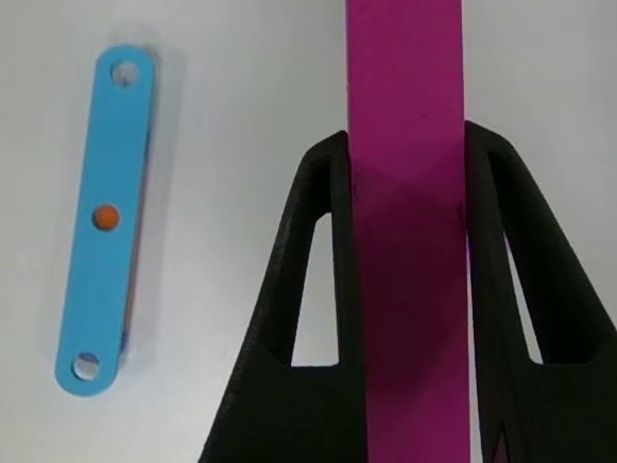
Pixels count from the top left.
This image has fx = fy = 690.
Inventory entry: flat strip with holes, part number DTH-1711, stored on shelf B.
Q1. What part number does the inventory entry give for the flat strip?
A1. DTH-1711

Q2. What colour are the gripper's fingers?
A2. The gripper's fingers are black.

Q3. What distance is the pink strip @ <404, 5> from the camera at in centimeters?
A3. 12.2 centimetres

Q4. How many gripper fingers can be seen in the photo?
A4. There are two gripper fingers.

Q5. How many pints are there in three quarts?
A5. Six pints

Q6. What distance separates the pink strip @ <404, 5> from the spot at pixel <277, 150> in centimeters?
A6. 13.5 centimetres

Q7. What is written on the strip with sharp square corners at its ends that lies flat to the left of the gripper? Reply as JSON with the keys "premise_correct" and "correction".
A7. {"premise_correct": false, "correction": "The strip to the left of the gripper has rounded ends, not sharp square corners, and no writing is visible on it."}

